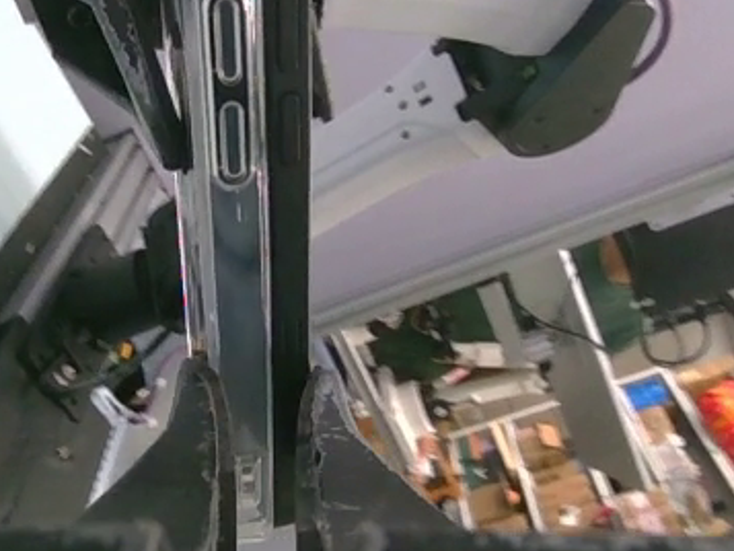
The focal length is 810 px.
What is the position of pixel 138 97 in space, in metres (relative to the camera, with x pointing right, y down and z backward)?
(-0.043, -0.034, -0.148)

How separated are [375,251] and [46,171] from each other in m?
0.431

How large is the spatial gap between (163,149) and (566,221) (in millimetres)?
874

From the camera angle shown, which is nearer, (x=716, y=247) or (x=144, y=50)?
(x=144, y=50)

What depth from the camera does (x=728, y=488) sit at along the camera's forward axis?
391.1 centimetres

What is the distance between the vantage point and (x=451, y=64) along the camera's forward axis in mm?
475

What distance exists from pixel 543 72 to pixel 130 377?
0.411 meters

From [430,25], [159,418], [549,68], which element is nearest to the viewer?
[430,25]

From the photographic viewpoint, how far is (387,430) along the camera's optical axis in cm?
152.5

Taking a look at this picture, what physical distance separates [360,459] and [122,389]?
576 mm

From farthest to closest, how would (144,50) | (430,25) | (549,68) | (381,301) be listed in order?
1. (381,301)
2. (549,68)
3. (430,25)
4. (144,50)

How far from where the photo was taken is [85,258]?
25.21 inches

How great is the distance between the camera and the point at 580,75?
428 millimetres

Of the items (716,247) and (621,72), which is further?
(716,247)

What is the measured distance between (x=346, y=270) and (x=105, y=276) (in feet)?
1.434

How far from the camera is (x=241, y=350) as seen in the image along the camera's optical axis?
0.431ft

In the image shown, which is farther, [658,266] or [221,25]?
[658,266]

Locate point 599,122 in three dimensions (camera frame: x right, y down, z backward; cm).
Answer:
(13.1, -8.7, -47.2)

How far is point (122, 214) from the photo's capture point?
76.5cm

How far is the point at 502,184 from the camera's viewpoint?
943mm

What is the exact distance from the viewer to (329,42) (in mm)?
807

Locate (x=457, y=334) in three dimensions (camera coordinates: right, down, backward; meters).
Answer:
(0.179, 0.119, -1.654)

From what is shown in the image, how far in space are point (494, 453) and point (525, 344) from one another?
3.149 meters
